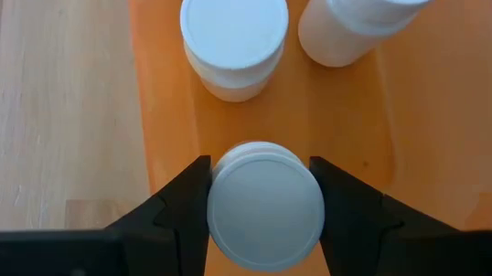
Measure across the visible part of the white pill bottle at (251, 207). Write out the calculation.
Physical span ~ 3.5 cm
Edges: (207, 207), (324, 207)
Span in the image = 324 - 207 = 117 px
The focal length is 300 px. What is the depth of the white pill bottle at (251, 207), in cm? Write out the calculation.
Distance = focal length * physical span / span in the image = 300 * 3.5 / 117 = 9.0 cm
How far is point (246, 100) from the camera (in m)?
0.167
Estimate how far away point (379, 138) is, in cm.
17.0
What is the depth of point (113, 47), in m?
0.175
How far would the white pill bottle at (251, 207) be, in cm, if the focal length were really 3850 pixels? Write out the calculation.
Distance = focal length * physical span / span in the image = 3850 * 3.5 / 117 = 115.2 cm
